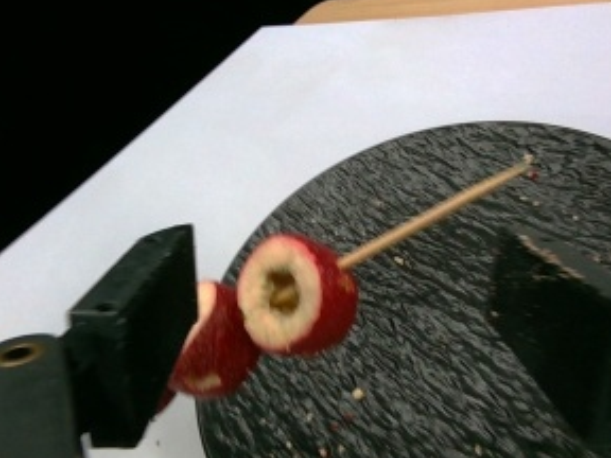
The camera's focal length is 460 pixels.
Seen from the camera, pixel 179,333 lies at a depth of 0.090 m.
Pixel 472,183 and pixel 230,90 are 0.339 m apart.
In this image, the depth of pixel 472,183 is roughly 0.222 m.
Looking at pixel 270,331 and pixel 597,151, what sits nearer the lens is pixel 270,331.
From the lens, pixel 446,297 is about 0.192 m away.
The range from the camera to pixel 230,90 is 0.492 m.
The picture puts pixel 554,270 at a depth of 0.080 m.
